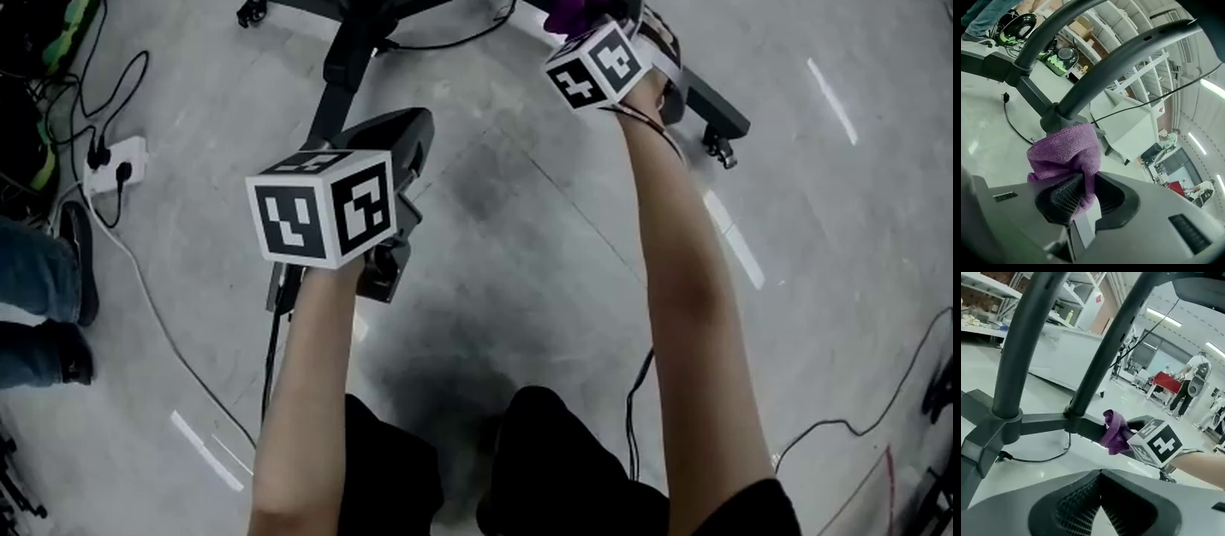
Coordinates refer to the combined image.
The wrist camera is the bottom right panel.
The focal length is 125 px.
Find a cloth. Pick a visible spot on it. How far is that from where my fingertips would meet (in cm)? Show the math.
Where the fingertips would meet: pixel (1106, 466), depth: about 11.0 cm
Cloth: pixel (1116, 430), depth: about 35.0 cm
Forward = object depth - fingertip depth = 35.0 - 11.0 = 24.0 cm
Right of the fingertips: about 4.5 cm
Down from the fingertips: about 0.9 cm
Straight-line distance = sqrt(forward^2 + right^2 + down^2) = sqrt(24.0^2 + 4.5^2 + 0.9^2) = 24.4 cm
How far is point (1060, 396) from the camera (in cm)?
74.7
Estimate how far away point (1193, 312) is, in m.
2.54
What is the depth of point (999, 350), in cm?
103.5
